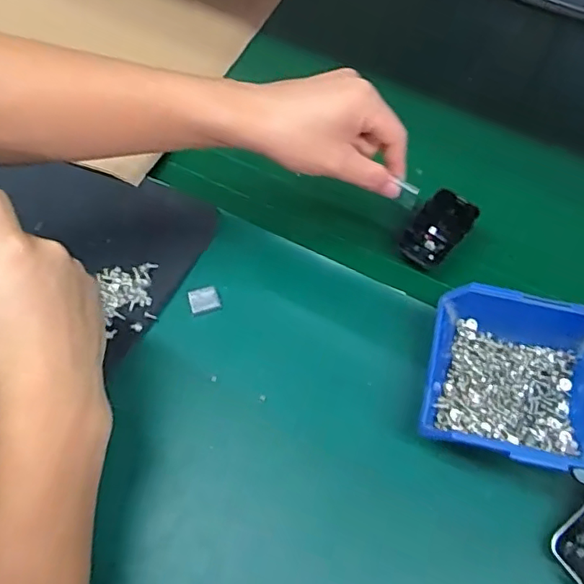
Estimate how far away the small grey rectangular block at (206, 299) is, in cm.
44.2
